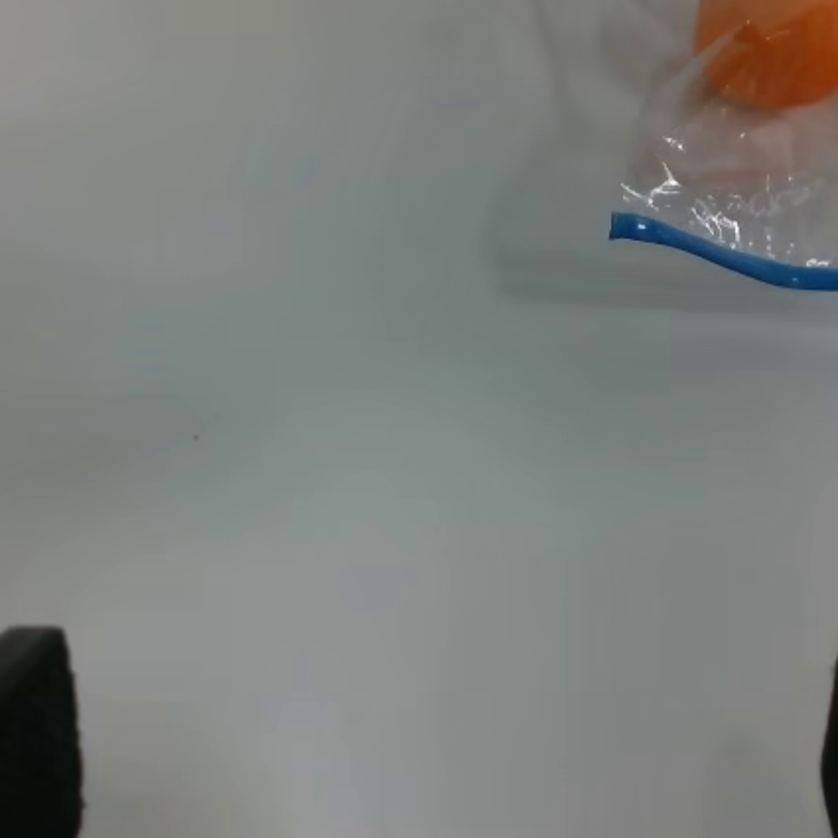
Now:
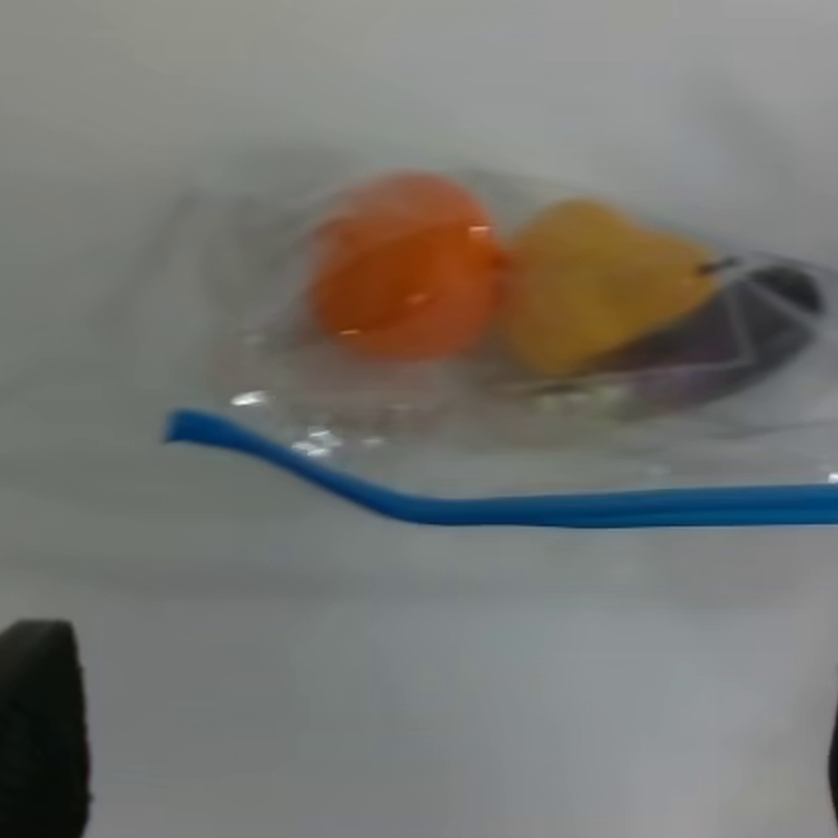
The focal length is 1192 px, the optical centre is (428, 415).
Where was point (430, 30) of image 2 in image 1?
out of view
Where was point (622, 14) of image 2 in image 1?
out of view
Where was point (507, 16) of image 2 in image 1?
out of view
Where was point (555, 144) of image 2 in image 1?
out of view
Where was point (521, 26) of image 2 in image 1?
out of view
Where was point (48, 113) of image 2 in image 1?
out of view
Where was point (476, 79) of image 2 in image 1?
out of view
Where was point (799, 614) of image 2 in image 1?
out of view
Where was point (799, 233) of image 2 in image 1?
out of view
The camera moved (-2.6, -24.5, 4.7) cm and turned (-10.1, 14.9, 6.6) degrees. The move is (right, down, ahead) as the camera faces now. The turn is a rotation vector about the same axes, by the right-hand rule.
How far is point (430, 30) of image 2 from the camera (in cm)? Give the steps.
Match in image 1: out of view, so can't triangulate
Estimated depth ≈ 54.0 cm
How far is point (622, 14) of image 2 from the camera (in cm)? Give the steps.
Match in image 1: out of view, so can't triangulate
Estimated depth ≈ 57.1 cm
